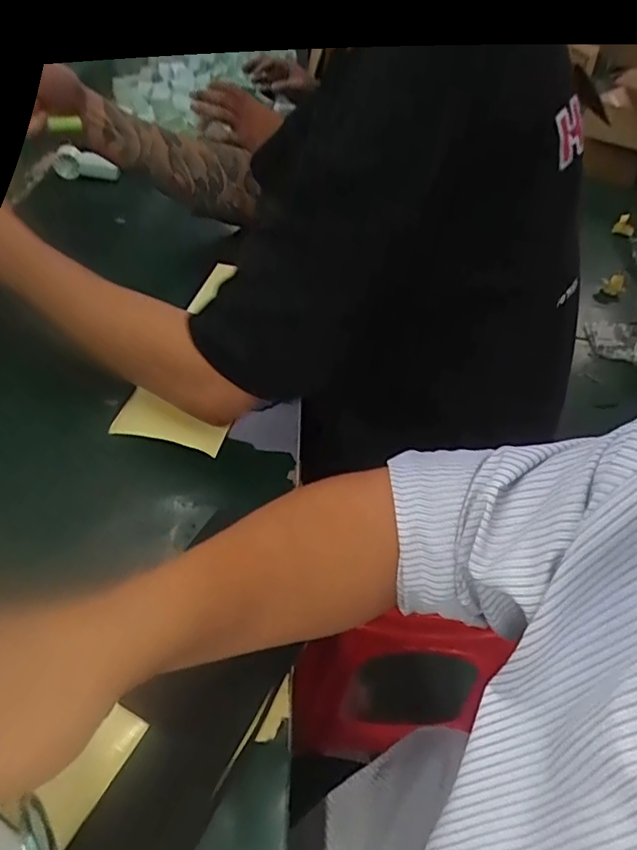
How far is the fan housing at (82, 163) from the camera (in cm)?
85.4
